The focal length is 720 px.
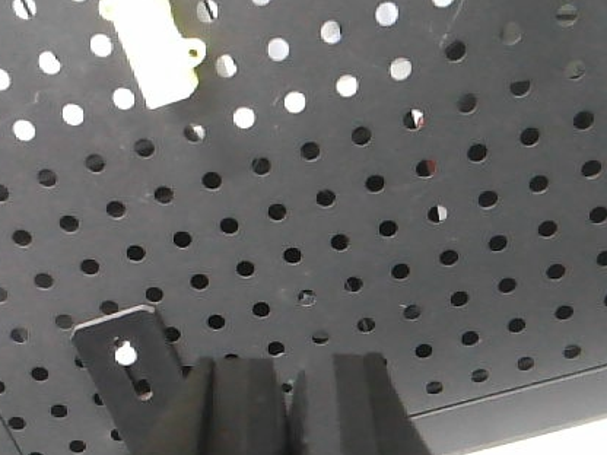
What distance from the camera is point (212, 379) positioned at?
0.105m

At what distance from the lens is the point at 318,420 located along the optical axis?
0.092 m

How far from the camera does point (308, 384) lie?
0.101 m

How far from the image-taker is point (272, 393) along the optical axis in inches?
4.05

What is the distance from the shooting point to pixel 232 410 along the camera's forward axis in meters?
0.098

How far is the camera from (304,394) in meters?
0.099

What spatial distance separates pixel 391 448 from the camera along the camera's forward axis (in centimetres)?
8.8

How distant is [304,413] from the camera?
0.312 feet
